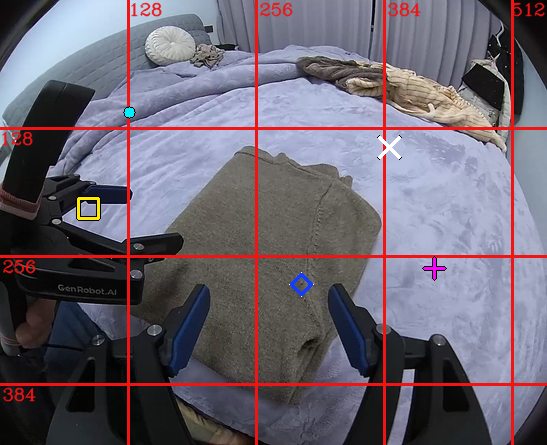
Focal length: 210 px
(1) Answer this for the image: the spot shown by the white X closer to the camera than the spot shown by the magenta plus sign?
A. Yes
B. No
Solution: B. No
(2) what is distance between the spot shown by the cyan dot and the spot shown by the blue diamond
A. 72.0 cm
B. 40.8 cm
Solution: A. 72.0 cm
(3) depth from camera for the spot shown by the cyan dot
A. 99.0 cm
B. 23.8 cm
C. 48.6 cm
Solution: C. 48.6 cm
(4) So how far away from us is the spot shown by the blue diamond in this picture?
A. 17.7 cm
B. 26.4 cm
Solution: A. 17.7 cm
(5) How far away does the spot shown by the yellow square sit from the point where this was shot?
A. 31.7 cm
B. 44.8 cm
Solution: A. 31.7 cm
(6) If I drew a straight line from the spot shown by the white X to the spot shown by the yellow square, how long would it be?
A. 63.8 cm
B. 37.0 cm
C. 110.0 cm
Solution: A. 63.8 cm
